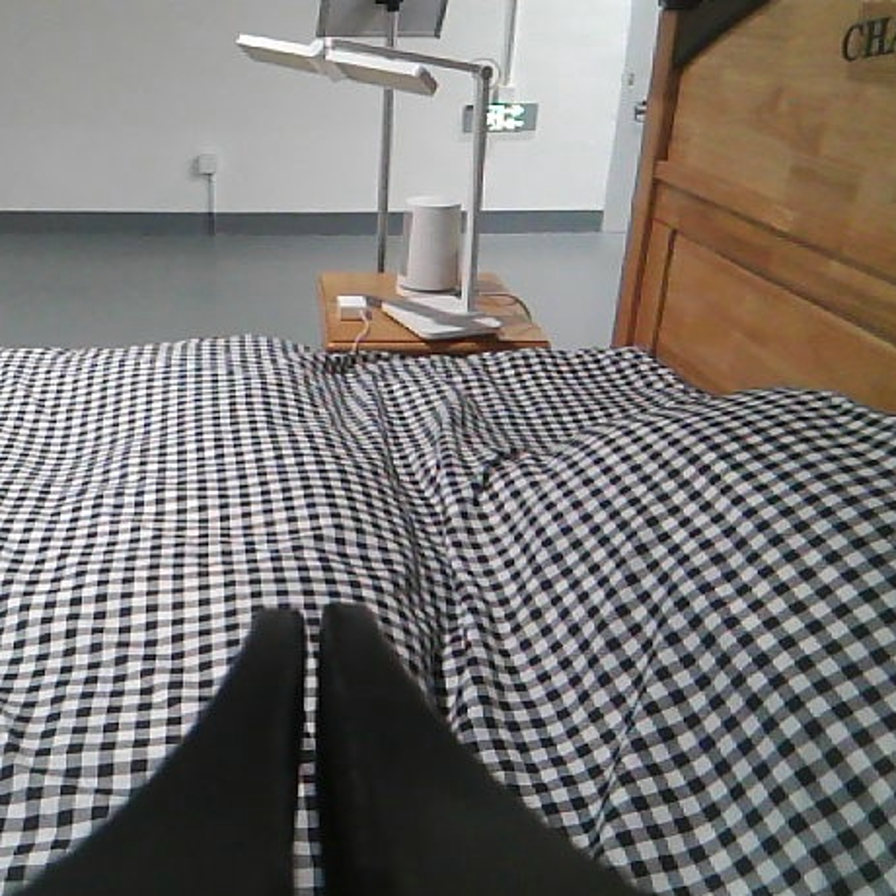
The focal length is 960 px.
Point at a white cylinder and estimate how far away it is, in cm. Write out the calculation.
Location: (431, 242)
Endpoints: (430, 290), (436, 198)
Size in the image = sqrt((436 - 430)^2 + (290 - 198)^2) = 92 px
Real size ≈ 17.4 cm
Distance = focal length * real size / size in the image = 960 * 17.4 / 92 = 181.6 cm
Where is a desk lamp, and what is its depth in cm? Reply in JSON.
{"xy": [359, 67], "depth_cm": 139.4}
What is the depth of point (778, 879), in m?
0.579
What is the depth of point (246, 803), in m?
0.077
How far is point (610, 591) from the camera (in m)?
0.799
